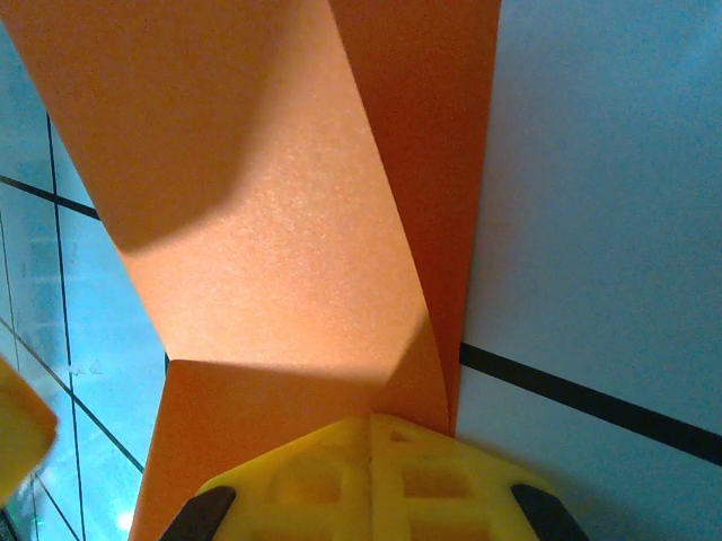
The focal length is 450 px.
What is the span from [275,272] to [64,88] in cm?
5.9

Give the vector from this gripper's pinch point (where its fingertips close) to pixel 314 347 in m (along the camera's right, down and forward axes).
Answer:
(-0.012, -0.019, 0.001)

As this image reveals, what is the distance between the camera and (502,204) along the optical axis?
7.0 cm

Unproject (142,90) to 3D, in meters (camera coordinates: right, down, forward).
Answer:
(-0.041, -0.034, 0.082)

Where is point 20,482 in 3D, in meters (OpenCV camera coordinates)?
(-0.063, 0.038, 0.081)

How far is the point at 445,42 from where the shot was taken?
0.064 m

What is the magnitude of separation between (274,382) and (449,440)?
0.153 feet

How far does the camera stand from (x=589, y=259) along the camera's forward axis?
63mm

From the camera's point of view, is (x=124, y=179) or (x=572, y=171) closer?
(x=572, y=171)

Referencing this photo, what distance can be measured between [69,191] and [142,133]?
5.05 inches

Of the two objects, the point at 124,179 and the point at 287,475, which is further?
the point at 124,179

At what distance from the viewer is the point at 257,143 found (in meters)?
0.075

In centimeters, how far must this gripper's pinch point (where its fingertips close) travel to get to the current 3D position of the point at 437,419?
1.7

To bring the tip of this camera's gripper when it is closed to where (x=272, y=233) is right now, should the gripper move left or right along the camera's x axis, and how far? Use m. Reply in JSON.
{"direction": "left", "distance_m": 0.019}

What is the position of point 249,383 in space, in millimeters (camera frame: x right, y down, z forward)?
(-28, 27, 112)

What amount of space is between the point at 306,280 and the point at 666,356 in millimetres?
59

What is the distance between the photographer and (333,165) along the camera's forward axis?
0.070 m

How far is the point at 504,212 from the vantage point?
70 mm

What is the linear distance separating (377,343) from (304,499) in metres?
0.029

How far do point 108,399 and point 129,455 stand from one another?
26 millimetres

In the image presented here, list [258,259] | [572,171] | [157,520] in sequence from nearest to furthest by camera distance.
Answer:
[572,171]
[258,259]
[157,520]

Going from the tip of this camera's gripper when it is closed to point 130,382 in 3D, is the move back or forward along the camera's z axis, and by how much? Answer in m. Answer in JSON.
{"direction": "forward", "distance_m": 0.083}

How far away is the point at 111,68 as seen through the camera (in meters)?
0.083

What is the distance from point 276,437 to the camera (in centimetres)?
11.0

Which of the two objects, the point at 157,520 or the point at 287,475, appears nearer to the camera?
the point at 287,475

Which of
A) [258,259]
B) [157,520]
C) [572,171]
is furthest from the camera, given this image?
[157,520]

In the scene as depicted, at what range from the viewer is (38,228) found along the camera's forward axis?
0.223 m
